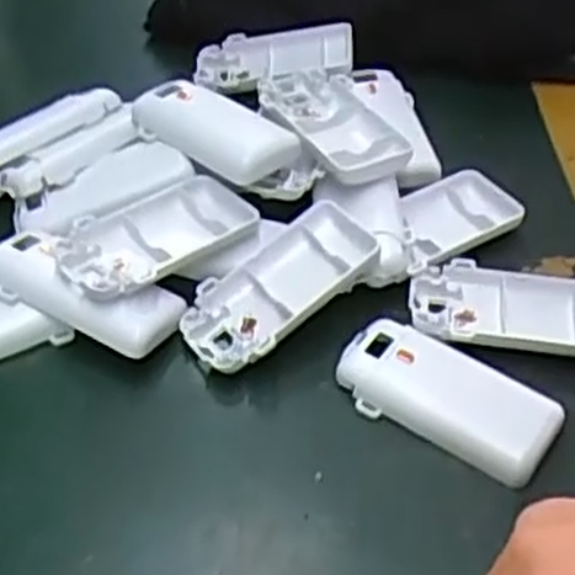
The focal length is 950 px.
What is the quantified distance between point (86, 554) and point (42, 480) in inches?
1.54

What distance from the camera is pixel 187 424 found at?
41.0cm

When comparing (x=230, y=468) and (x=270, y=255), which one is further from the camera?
(x=270, y=255)

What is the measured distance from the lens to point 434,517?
37.8 cm

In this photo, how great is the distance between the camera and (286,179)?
491mm

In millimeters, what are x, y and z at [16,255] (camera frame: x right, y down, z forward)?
(-127, -15, 445)

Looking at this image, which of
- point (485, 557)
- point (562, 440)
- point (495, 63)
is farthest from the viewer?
point (495, 63)

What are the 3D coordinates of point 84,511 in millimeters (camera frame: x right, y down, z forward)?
(-81, 90, 378)

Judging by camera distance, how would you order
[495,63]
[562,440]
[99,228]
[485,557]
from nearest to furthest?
[485,557], [562,440], [99,228], [495,63]

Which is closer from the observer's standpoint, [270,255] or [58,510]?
[58,510]

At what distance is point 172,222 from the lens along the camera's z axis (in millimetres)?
478

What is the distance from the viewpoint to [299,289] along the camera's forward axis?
1.454 ft

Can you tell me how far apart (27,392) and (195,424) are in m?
0.077

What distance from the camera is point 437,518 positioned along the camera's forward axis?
377 millimetres

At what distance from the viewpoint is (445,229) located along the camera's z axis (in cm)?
49.7

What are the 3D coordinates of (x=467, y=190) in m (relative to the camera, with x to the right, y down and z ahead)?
(0.095, -0.051, 0.503)

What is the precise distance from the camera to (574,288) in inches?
17.94

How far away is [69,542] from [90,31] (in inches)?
15.66

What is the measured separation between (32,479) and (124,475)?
0.123 feet

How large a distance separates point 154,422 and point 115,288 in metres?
0.062

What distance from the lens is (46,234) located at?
462 mm

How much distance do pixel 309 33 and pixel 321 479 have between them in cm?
30.9
